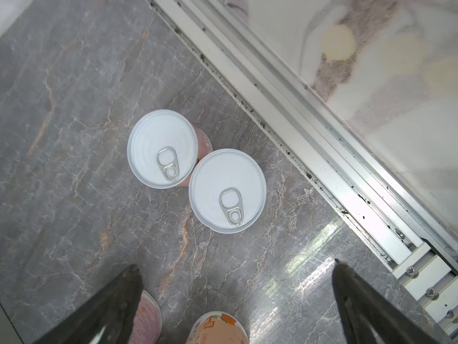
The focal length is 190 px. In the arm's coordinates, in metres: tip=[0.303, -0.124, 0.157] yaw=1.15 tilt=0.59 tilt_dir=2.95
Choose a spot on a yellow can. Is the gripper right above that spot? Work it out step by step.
Yellow can: at (227, 190)
Going straight down, the gripper lands at: (253, 221)
Gap right in the picture ≈ -0.021 m
Gap up in the picture ≈ 0.038 m
Picture right, in the arm's axes = (cos(yaw), sin(yaw)) = (cos(1.15), sin(1.15)) = (0.408, 0.913)
Picture up, in the arm's axes = (-sin(yaw), cos(yaw)) = (-0.913, 0.408)
Move = gap right · picture right + gap up · picture up = -0.021 · (0.408, 0.913) + 0.038 · (-0.913, 0.408) = (-0.043, -0.004) m
New position = tip + move = (0.303, -0.124) + (-0.043, -0.004) = (0.260, -0.128) m
Length of the move = √((-0.043)² + (-0.004)²) = 0.043 m
Lined up (within 0.02 m)? 0.043 ≥ 0.02, so no
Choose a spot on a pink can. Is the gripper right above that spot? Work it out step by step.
Pink can: at (163, 149)
Going straight down, the gripper lands at: (253, 221)
Gap right in the picture ≈ -0.088 m
Gap up in the picture ≈ 0.077 m
Picture right, in the arm's axes = (cos(yaw), sin(yaw)) = (cos(1.15), sin(1.15)) = (0.408, 0.913)
Picture up, in the arm's axes = (-sin(yaw), cos(yaw)) = (-0.913, 0.408)
Move = gap right · picture right + gap up · picture up = -0.088 · (0.408, 0.913) + 0.077 · (-0.913, 0.408) = (-0.106, -0.049) m
New position = tip + move = (0.303, -0.124) + (-0.106, -0.049) = (0.197, -0.173) m
Length of the move = √((-0.106)² + (-0.049)²) = 0.117 m
Lined up (within 0.02 m)? 0.117 ≥ 0.02, so no
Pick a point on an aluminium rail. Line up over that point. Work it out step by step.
Aluminium rail: at (311, 124)
Going straight down, the gripper lands at: (253, 221)
Gap right in the picture ≈ 0.077 m
Gap up in the picture ≈ 0.117 m
Picture right, in the arm's axes = (cos(yaw), sin(yaw)) = (cos(1.15), sin(1.15)) = (0.408, 0.913)
Picture up, in the arm's axes = (-sin(yaw), cos(yaw)) = (-0.913, 0.408)
Move = gap right · picture right + gap up · picture up = 0.077 · (0.408, 0.913) + 0.117 · (-0.913, 0.408) = (-0.075, 0.118) m
New position = tip + move = (0.303, -0.124) + (-0.075, 0.118) = (0.228, -0.006) m
Length of the move = √((-0.075)² + 0.118²) = 0.140 m
Lined up to begin with (within 0.02 m)? 0.140 ≥ 0.02, so no
